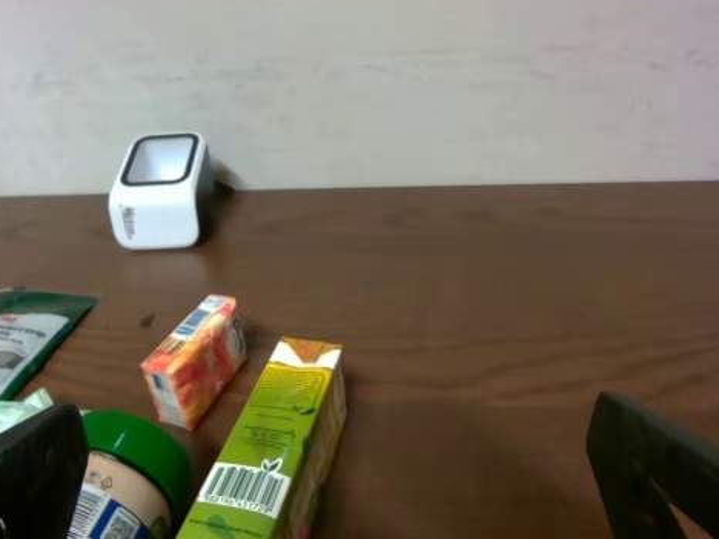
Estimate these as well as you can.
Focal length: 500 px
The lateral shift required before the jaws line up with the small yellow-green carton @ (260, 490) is 28 mm left.
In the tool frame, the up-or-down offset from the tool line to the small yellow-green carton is 101 mm down.
